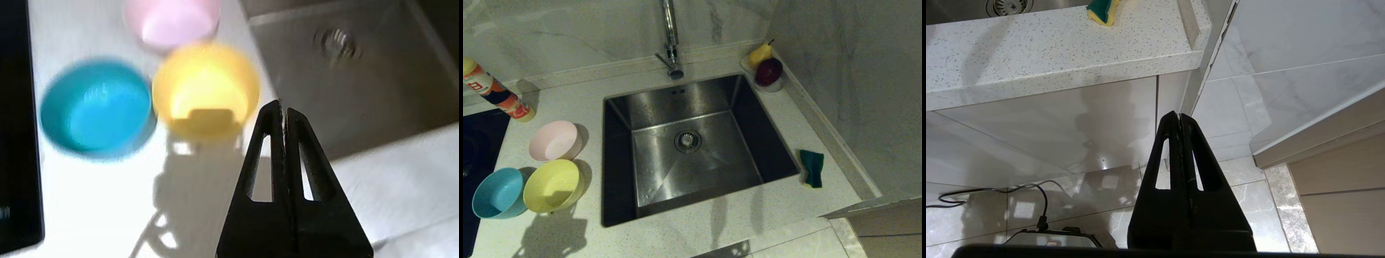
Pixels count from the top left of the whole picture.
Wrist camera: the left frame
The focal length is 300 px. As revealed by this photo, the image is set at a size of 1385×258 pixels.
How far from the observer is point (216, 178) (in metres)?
0.35

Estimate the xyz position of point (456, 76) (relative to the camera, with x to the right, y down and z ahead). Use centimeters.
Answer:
(52.5, -12.2, 64.9)

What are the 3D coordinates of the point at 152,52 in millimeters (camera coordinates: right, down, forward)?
(-104, -105, 414)

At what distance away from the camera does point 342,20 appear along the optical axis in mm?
719

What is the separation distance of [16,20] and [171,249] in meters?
0.38

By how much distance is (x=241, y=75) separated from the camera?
1.232 feet

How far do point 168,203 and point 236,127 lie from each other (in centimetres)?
11.7

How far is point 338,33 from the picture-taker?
2.311 feet

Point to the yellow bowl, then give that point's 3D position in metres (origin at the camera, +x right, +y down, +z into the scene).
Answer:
(205,86), at (-0.030, -0.055, 0.392)

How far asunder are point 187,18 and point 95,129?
0.20 meters

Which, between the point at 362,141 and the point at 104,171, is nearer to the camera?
the point at 104,171

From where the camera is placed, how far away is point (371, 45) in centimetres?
69.3

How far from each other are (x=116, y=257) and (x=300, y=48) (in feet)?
1.86

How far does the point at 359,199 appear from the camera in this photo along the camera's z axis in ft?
1.12

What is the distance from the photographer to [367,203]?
1.115 ft

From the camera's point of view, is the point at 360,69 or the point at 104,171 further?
the point at 360,69

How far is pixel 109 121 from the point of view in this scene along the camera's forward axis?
1.231 ft
